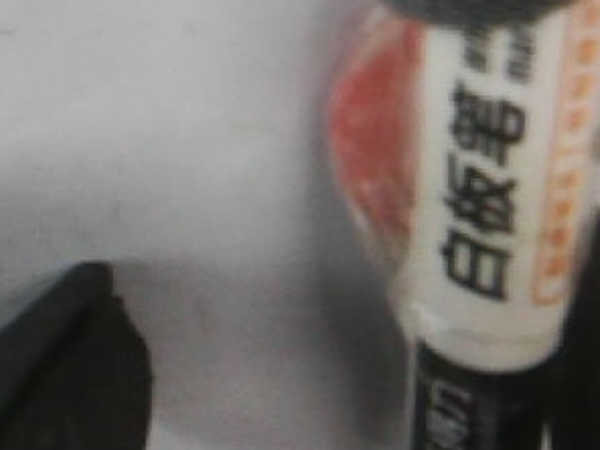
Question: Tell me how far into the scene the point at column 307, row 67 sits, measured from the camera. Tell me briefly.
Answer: About 9.8 centimetres from the camera.

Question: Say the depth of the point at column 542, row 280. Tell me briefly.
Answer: I'd say 7.8 centimetres.

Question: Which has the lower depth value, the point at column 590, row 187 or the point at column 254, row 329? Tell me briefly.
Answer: The point at column 590, row 187 is in front.

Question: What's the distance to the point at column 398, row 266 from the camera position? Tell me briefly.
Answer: 8.4 centimetres or so.

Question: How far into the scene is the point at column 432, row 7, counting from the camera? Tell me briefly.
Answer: 6.7 centimetres or so.

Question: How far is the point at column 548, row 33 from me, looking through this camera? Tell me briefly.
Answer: 6.5 centimetres from the camera.

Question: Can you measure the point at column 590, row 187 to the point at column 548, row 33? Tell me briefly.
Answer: They're about 1.6 centimetres apart.

